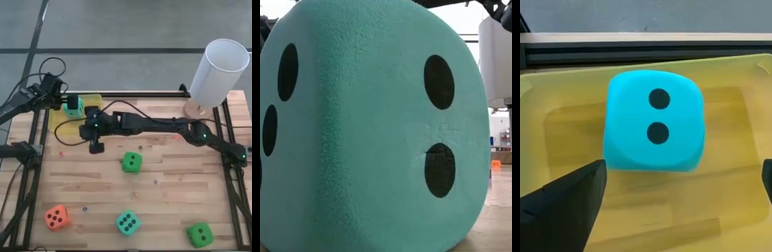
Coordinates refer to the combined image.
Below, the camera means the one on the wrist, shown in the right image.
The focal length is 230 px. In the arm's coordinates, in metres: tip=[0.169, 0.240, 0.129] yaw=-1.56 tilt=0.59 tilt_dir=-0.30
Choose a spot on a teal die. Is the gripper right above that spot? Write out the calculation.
Teal die: at (653, 120)
Going straight down, the gripper lands at: (662, 170)
Gap right in the image ≈ -0.008 m
Gap up in the image ≈ 0.037 m
Image right, in the arm's axes = (cos(yaw), sin(yaw)) = (cos(-1.56), sin(-1.56)) = (0.011, -1.000)
Image up, in the arm's axes = (-sin(yaw), cos(yaw)) = (1.000, 0.011)
Move = gap right × image right + gap up × image up = -0.008 × (0.011, -1.000) + 0.037 × (1.000, 0.011) = (0.037, 0.008) m
Goal = tip + move = (0.169, 0.240) + (0.037, 0.008) = (0.206, 0.248) m
Distance to move = √(0.037² + 0.008²) = 0.038 m
Lined up (within 0.02 m)? 0.038 ≥ 0.02, so no
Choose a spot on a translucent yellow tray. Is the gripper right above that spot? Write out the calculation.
Translucent yellow tray: at (769, 112)
Going straight down, the gripper lands at: (662, 170)
Gap right in the image ≈ 0.138 m
Gap up in the image ≈ 0.069 m
Image right, in the arm's axes = (cos(yaw), sin(yaw)) = (cos(-1.56), sin(-1.56)) = (0.011, -1.000)
Image up, in the arm's axes = (-sin(yaw), cos(yaw)) = (1.000, 0.011)
Move = gap right × image right + gap up × image up = 0.138 × (0.011, -1.000) + 0.069 × (1.000, 0.011) = (0.071, -0.137) m
Goal = tip + move = (0.169, 0.240) + (0.071, -0.137) = (0.240, 0.103) m
Distance to move = √(0.071² + (-0.137)²) = 0.154 m
Lined up (within 0.02 m)? 0.154 ≥ 0.02, so no
